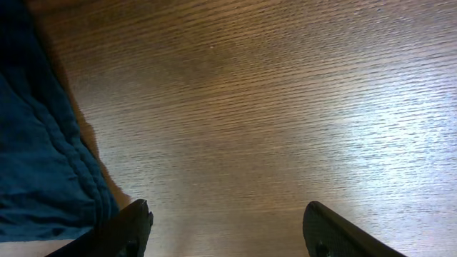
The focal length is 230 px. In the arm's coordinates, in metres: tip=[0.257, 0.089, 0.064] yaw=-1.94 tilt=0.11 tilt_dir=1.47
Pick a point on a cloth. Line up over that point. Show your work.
Cloth: at (58, 202)
Going straight down, the gripper lands at: (238, 129)
Offset right in the image ≈ -0.166 m
Offset up in the image ≈ -0.084 m
Image right, in the arm's axes = (cos(yaw), sin(yaw)) = (cos(-1.94), sin(-1.94)) = (-0.361, -0.933)
Image up, in the arm's axes = (-sin(yaw), cos(yaw)) = (0.933, -0.361)
Move = offset right * image right + offset up * image up = -0.166 * (-0.361, -0.933) + (-0.084) * (0.933, -0.361) = (-0.018, 0.185) m
Goal = tip + move = (0.257, 0.089) + (-0.018, 0.185) = (0.239, 0.274) m
Distance to move = sqrt((-0.018)^2 + 0.185^2) = 0.186 m
Lined up before the move (within 0.02 m)? 0.186 >= 0.02, so no
